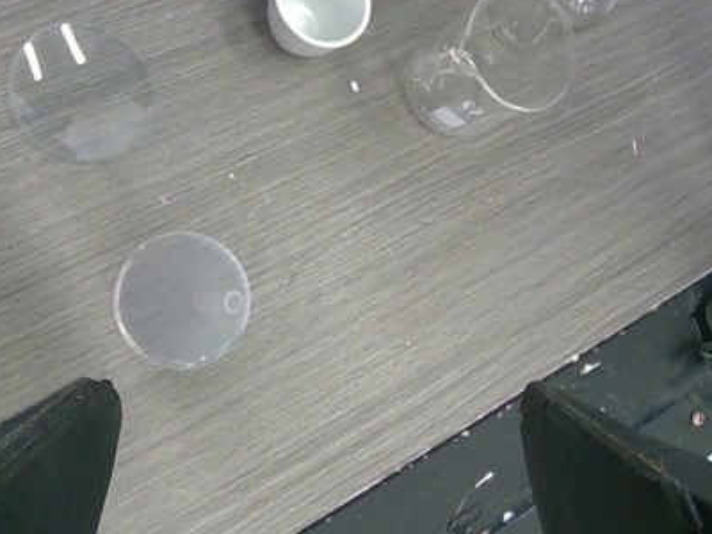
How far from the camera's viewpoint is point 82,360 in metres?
0.304

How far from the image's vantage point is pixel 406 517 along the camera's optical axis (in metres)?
0.365

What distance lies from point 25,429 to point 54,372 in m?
0.211

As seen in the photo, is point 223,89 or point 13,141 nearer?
point 13,141

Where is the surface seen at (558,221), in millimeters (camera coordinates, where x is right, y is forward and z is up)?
(116, 410, 26)

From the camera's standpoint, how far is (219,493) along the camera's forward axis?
0.326m

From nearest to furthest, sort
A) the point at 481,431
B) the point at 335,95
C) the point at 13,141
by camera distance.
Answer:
the point at 13,141, the point at 335,95, the point at 481,431

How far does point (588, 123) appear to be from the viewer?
420 millimetres

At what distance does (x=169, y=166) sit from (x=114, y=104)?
3.6 cm

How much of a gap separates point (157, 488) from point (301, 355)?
9.2 cm

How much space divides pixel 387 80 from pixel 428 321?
0.417ft

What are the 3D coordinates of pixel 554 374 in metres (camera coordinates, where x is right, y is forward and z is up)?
(0.115, 0.406, -0.063)

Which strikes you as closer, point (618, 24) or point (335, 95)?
point (335, 95)

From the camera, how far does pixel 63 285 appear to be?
30.2 cm

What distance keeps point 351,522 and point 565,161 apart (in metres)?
0.237

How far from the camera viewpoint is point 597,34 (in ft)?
1.394

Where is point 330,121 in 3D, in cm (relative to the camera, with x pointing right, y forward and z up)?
(-1.3, 35.5, 7.2)

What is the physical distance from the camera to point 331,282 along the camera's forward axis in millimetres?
352

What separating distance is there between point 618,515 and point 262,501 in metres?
0.261

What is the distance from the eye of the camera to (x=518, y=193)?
399 millimetres

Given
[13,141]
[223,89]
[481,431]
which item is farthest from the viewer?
[481,431]

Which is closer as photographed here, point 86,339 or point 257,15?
point 86,339

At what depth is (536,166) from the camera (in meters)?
0.405
